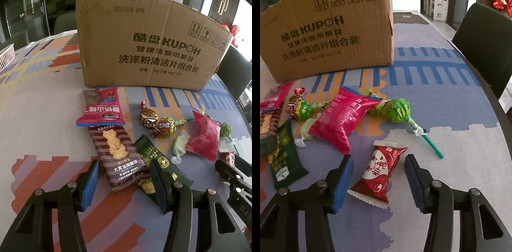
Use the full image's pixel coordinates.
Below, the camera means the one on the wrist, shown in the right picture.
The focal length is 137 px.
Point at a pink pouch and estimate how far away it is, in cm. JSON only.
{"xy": [346, 118], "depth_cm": 12.3}
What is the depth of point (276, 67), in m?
0.182
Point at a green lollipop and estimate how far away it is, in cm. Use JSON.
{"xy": [396, 109], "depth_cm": 13.2}
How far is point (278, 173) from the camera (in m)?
0.112
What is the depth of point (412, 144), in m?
0.135
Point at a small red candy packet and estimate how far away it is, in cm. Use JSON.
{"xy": [381, 169], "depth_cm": 10.5}
